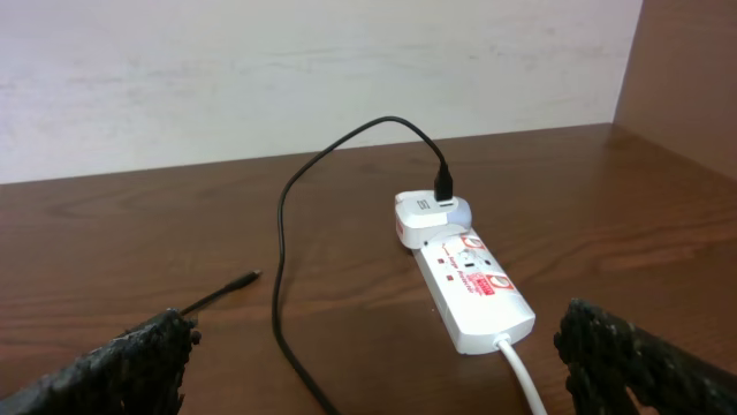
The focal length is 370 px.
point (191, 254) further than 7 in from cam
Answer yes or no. Yes
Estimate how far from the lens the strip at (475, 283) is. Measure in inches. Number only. 12.0
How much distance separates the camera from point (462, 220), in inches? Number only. 13.6
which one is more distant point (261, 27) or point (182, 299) point (261, 27)
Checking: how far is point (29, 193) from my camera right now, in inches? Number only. 21.3
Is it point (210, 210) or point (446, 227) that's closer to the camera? point (446, 227)
